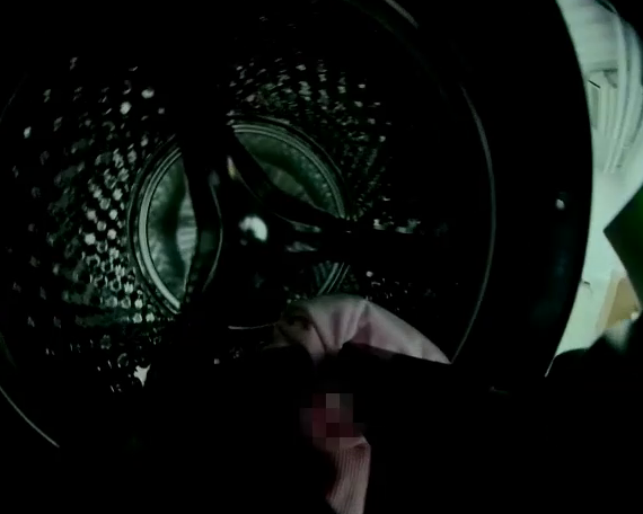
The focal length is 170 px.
camera depth of the point at [343, 153] (inches):
13.9
camera depth of the point at [210, 238] (inches):
12.1
camera depth of the point at [329, 132] (inches):
12.7
camera depth of the point at [172, 280] (inches):
11.6
camera depth of the point at [351, 281] (inches):
18.1
camera depth of the point at [181, 209] (inches):
10.8
depth reading for the point at [241, 218] (inches):
14.5
